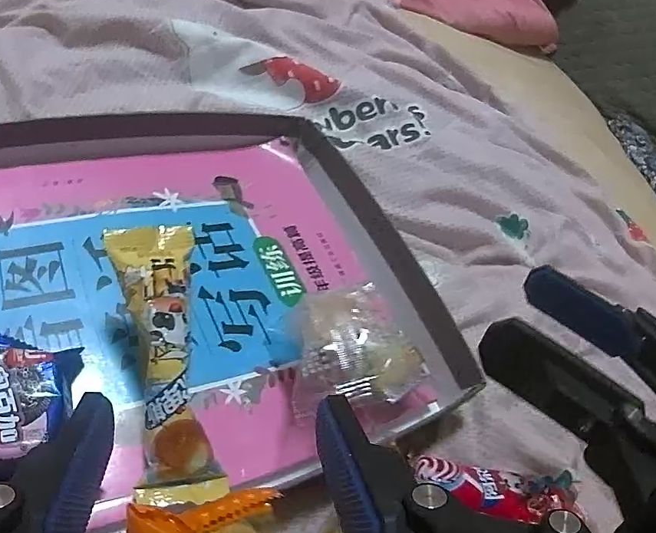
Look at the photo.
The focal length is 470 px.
**Question:** quick check: the spot at pixel column 88, row 140 or the yellow pack at column 164, row 339 closer to cam?
**Answer:** The yellow pack at column 164, row 339.

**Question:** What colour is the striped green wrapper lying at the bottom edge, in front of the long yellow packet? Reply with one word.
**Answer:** Orange

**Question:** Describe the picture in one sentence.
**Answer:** Several wrapped snacks lie in and around a shallow dark-rimmed box with a pink and blue printed sheet in it, set on a pink patterned cloth, with black gripper fingers in the foreground.

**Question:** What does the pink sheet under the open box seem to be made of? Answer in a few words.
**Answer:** Soft woven fabric

